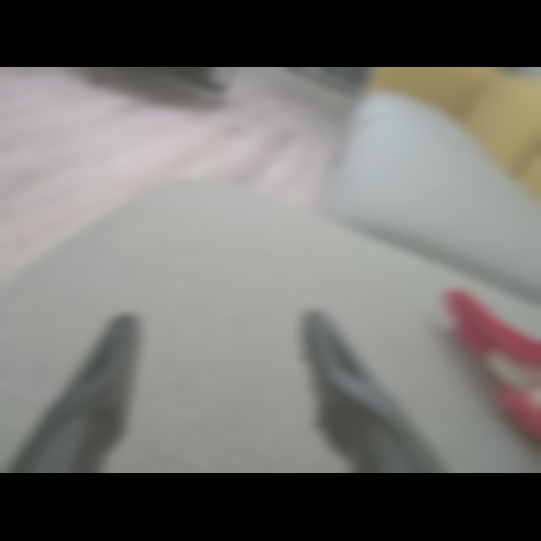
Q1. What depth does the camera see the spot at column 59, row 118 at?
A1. Looks like 140 cm.

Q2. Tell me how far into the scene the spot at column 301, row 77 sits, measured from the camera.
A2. Looks like 340 cm.

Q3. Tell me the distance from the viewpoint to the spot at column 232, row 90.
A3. I'd say 263 cm.

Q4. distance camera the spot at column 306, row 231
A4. Estimated at 47 cm.

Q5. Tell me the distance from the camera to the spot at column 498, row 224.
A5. Roughly 85 cm.

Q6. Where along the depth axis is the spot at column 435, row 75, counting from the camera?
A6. Somewhere near 242 cm.

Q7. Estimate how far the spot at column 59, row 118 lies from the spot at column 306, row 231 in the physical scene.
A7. Around 132 cm.

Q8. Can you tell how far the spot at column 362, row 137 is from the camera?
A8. Roughly 133 cm.

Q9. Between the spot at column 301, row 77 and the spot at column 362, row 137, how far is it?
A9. Just about 236 cm.

